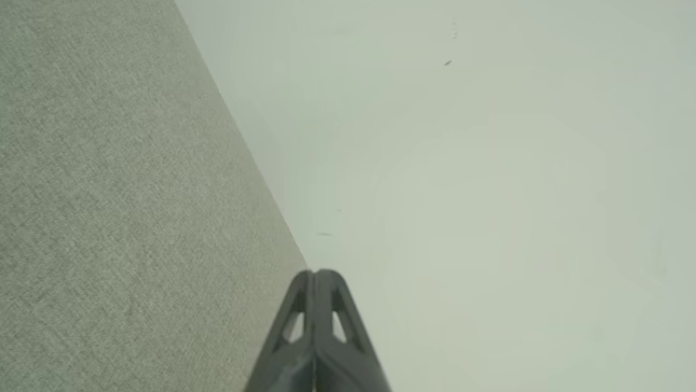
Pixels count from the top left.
In camera coordinates, the surface at (53,42) has a depth of 9 inches.
In camera coordinates, the surface at (71,149) has a depth of 8 inches.
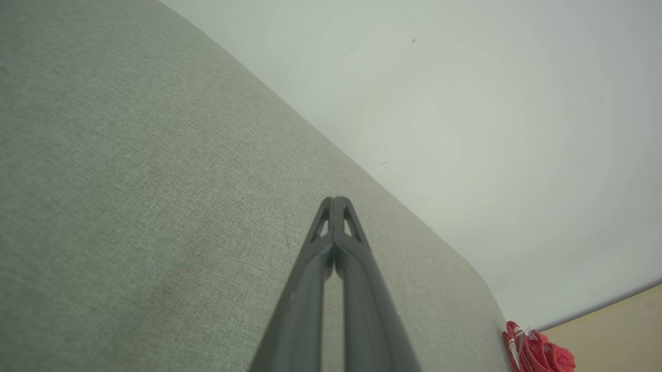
In camera coordinates, the surface at (527,128) has a depth of 24 inches.
In camera coordinates, the surface at (83,114) has a depth of 7 inches.
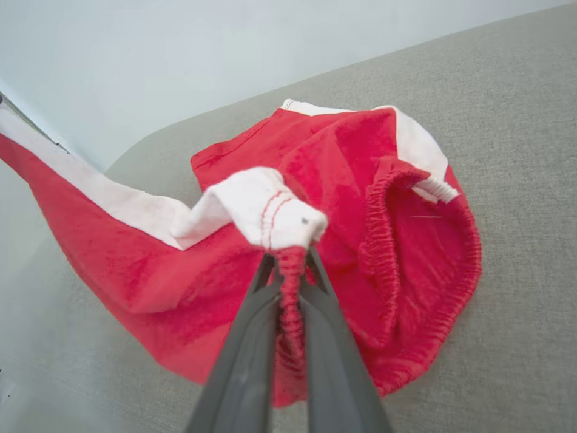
In camera coordinates, the surface at (485,53) has a depth of 11 inches.
In camera coordinates, the surface at (539,14) has a depth of 12 inches.
